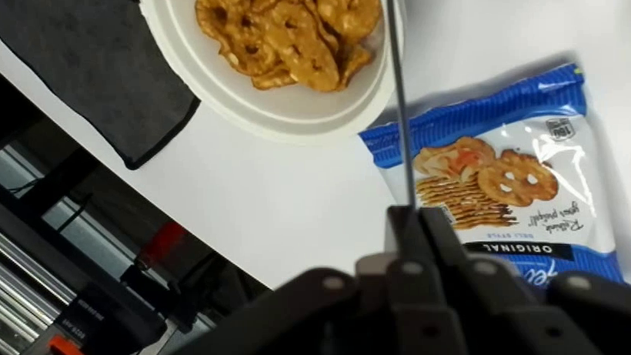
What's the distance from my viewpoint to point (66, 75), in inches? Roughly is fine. 20 inches
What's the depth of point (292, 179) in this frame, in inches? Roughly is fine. 18 inches
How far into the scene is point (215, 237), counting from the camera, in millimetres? 567 millimetres
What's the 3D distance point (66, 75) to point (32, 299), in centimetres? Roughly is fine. 23 centimetres
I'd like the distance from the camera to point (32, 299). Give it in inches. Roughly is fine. 22 inches
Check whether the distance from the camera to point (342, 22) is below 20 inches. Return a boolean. true
